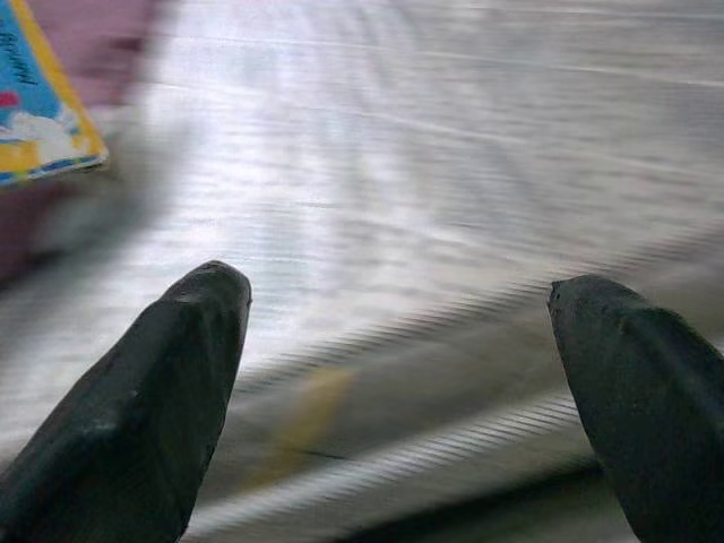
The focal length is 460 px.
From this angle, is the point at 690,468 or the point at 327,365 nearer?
the point at 690,468

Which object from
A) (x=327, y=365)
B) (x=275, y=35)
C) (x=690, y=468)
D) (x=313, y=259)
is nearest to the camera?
(x=690, y=468)

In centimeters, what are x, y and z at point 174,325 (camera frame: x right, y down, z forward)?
(-2.8, 0.9, 6.9)

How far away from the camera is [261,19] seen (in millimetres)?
513

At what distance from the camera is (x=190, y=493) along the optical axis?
73mm

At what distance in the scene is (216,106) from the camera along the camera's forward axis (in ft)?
1.293

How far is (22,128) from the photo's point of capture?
244mm

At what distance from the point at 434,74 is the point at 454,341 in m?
0.246

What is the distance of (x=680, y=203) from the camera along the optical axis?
9.53 inches

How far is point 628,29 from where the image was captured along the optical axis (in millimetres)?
368

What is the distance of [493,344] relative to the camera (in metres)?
0.218

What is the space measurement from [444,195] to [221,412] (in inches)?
8.42

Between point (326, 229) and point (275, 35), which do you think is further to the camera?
point (275, 35)

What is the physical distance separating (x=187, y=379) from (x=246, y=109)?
355 mm

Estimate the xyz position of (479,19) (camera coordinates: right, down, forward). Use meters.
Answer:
(0.108, -0.228, 0.425)

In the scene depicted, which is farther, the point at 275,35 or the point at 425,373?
the point at 275,35

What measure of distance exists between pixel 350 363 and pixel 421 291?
5.1cm

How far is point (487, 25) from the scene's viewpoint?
1.363 ft

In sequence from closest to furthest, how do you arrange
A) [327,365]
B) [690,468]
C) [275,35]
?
[690,468] → [327,365] → [275,35]

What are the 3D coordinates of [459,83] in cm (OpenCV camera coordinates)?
(7.6, -14.2, 35.7)

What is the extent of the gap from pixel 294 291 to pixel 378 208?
2.88 inches

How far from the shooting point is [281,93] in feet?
1.285

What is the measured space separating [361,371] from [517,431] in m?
0.097
